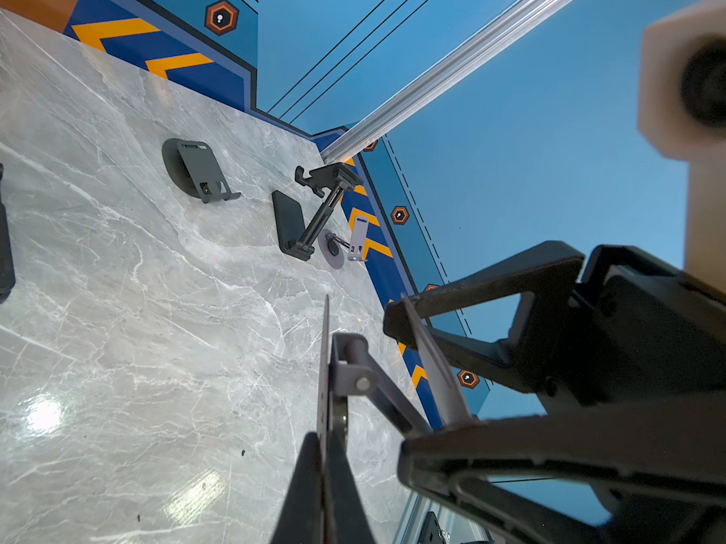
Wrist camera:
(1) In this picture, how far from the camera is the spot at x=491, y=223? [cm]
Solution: Roughly 70.7 cm.
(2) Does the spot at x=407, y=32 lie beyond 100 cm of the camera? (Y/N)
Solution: N
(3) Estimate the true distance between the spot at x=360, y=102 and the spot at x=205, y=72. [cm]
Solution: Around 36.3 cm.
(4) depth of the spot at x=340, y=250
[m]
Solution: Its depth is about 0.659 m.
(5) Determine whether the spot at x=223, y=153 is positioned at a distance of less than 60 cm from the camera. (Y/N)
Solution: Y
